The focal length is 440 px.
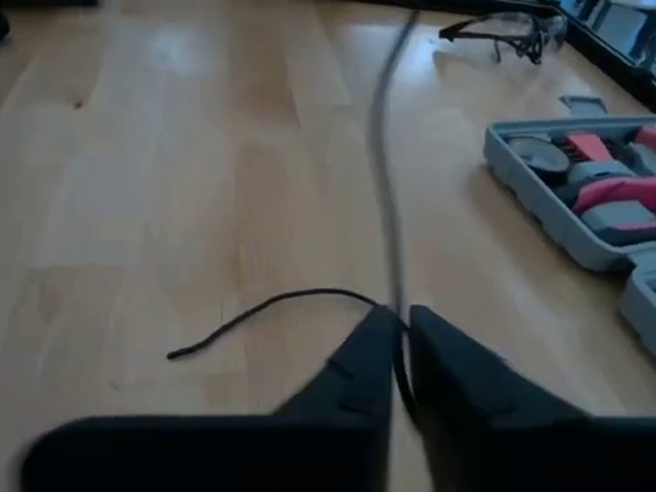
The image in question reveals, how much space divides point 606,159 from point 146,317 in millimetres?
299

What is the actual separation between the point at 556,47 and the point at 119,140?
0.471 metres

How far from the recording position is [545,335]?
20.2cm

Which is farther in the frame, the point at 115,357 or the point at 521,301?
the point at 521,301

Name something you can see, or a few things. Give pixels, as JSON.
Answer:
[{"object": "wire", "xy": [383, 166]}]

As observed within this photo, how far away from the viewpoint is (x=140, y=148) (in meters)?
0.260

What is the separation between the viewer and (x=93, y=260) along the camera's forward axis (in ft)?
0.661

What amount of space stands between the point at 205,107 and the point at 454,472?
0.282 meters

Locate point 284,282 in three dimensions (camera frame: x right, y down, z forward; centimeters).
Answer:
(-1.9, 1.7, 20.6)

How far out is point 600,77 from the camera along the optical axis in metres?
0.448

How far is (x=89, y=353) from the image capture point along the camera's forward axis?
171 mm

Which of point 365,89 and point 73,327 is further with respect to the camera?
point 365,89

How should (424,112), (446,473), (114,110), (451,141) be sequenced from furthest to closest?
(424,112) > (451,141) > (114,110) > (446,473)

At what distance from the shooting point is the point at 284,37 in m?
0.395

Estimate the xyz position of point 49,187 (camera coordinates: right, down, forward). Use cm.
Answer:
(-13.7, -2.9, 22.9)

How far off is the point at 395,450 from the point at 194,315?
0.315 ft

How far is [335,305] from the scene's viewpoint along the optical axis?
0.655 feet

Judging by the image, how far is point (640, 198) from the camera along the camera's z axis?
0.263 meters
